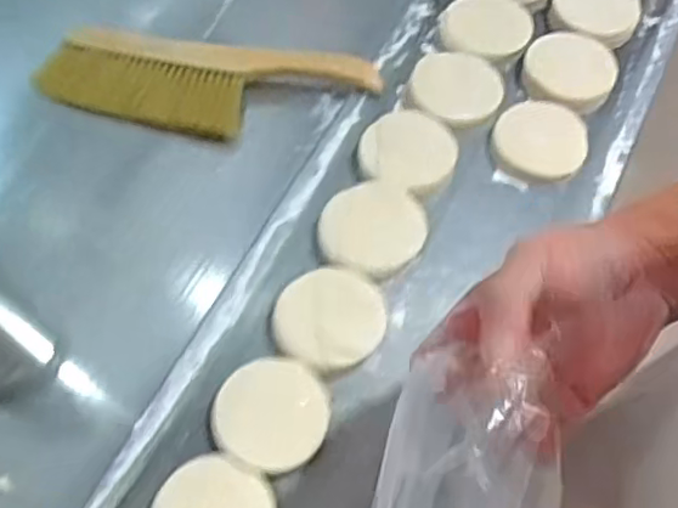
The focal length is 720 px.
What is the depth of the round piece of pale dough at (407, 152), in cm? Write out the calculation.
Edge pixels: (357, 153), (458, 152)
Physical size ~ 9.2 cm
Size in the image = sqrt((458 - 357)**2 + (153 - 152)**2) = 101 px
Depth = focal length * physical size / size in the image = 720 * 9.2 / 101 = 65.6 cm
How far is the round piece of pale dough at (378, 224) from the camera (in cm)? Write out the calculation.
Edge pixels: (317, 229), (428, 229)
Physical size ~ 9.6 cm
Size in the image = 428 - 317 = 111 px
Depth = focal length * physical size / size in the image = 720 * 9.6 / 111 = 62.3 cm
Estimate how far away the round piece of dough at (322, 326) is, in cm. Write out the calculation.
Edge pixels: (271, 319), (386, 319)
Physical size ~ 9.4 cm
Size in the image = 386 - 271 = 115 px
Depth = focal length * physical size / size in the image = 720 * 9.4 / 115 = 58.9 cm
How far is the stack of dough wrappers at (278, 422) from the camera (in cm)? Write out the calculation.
Edge pixels: (210, 413), (331, 413)
Physical size ~ 9.2 cm
Size in the image = 331 - 210 = 121 px
Depth = focal length * physical size / size in the image = 720 * 9.2 / 121 = 54.7 cm
